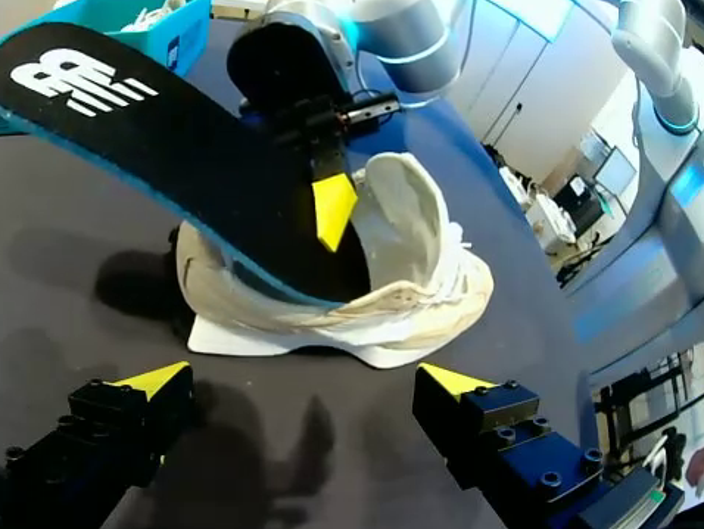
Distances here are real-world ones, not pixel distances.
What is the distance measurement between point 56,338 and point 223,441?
0.15 meters

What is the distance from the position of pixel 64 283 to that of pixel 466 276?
0.34 meters

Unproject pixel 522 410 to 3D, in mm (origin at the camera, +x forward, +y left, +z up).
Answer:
(66, -46, -38)

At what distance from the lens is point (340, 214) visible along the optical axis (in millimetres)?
176

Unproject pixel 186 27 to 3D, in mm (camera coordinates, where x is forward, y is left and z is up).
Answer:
(315, 234, 358)

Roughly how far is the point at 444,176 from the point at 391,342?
0.35m

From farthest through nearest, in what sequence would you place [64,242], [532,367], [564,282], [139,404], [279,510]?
[564,282]
[532,367]
[64,242]
[279,510]
[139,404]

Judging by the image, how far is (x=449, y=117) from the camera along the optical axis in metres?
0.68

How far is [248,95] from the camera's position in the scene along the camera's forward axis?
0.621 ft

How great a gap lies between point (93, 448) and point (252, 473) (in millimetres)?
168

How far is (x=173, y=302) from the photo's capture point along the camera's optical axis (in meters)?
0.22

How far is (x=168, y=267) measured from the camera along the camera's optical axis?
23.1 centimetres

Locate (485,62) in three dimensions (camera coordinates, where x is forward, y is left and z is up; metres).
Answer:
(1.756, -1.025, 1.413)

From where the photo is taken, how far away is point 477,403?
0.07 meters

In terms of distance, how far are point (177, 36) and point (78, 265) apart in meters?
0.34

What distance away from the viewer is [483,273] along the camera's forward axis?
27.4 centimetres

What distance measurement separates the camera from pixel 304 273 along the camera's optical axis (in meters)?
0.14

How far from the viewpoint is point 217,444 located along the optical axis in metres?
0.18

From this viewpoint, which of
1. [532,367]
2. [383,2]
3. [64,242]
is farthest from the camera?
[532,367]

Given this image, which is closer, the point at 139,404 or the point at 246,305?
the point at 139,404

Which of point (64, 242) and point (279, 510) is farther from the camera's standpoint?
point (64, 242)

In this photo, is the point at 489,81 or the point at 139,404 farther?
the point at 489,81

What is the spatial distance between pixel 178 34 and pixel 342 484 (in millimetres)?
550
